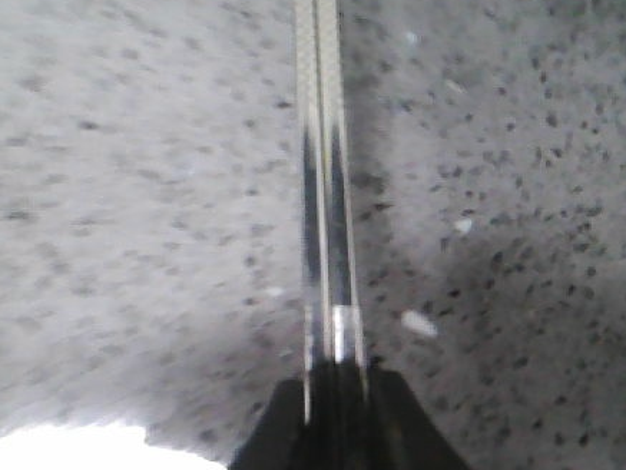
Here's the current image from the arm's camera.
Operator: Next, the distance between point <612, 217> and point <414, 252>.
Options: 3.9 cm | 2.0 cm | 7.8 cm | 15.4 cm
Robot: 3.9 cm
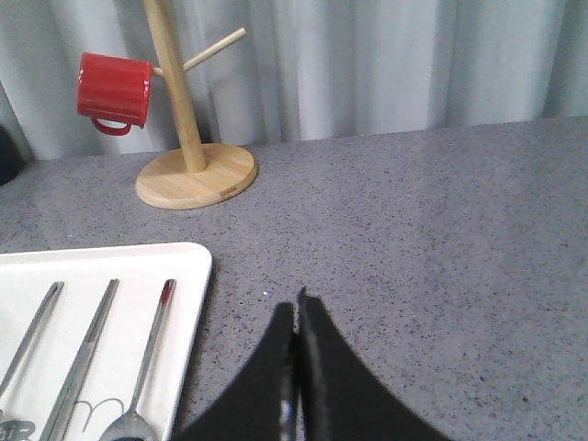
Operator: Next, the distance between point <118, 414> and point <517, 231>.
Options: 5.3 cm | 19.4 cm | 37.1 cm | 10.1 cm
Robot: 37.1 cm
